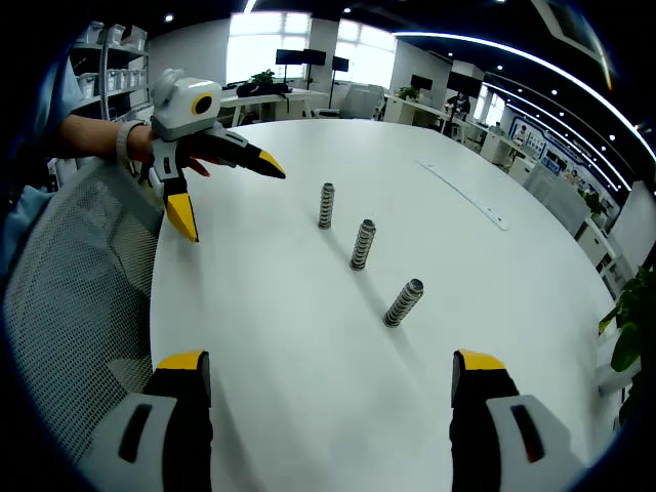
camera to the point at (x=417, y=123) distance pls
126.3 in
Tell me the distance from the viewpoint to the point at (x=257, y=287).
8.1 in
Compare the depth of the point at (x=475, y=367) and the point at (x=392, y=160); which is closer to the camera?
The point at (x=475, y=367)
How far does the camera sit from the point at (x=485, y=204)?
16.2 in
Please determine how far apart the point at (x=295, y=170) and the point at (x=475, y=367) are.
15.8 in
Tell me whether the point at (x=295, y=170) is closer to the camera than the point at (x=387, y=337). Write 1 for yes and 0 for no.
0
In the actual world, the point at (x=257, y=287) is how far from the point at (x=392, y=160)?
17.6 in
